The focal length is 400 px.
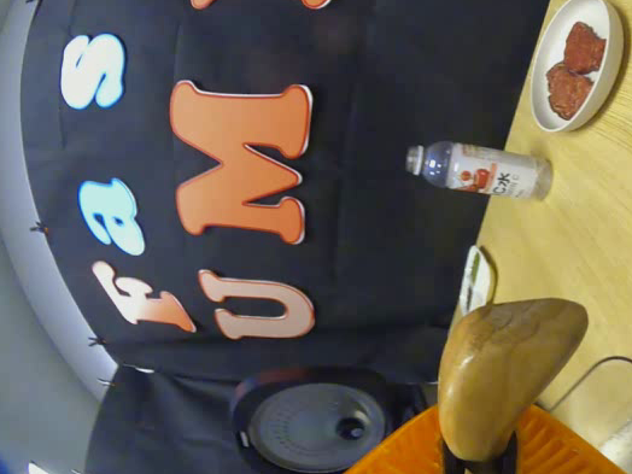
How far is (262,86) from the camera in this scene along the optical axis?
2.226 feet

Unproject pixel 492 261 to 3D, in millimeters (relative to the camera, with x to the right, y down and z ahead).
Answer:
(329, 54, 667)

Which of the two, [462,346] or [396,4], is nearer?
[462,346]

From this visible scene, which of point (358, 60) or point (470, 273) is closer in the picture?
point (358, 60)

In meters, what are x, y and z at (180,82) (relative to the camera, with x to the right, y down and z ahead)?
(-0.308, -0.332, 0.700)

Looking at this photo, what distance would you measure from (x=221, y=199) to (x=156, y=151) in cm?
20.2

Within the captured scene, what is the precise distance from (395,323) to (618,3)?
100.2cm

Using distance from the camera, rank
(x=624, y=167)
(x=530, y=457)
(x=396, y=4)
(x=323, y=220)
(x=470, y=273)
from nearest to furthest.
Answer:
(x=530, y=457)
(x=624, y=167)
(x=396, y=4)
(x=470, y=273)
(x=323, y=220)

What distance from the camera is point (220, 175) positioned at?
2.642ft

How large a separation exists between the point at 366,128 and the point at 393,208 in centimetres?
20.2

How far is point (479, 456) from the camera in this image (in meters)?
0.088

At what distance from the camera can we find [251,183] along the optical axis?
0.806m

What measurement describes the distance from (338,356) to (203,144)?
0.824 metres

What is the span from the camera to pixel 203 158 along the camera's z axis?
790 millimetres

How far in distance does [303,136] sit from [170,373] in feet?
3.781

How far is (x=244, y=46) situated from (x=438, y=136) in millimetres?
427

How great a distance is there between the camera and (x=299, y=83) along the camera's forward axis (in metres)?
0.664

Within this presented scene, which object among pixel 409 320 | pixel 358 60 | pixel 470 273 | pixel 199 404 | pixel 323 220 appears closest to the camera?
pixel 358 60

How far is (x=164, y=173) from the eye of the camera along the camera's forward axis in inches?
32.74

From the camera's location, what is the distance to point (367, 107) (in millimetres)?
668

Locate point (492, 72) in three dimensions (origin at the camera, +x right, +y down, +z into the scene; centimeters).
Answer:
(28.8, -33.5, 57.2)

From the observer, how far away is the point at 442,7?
525 millimetres
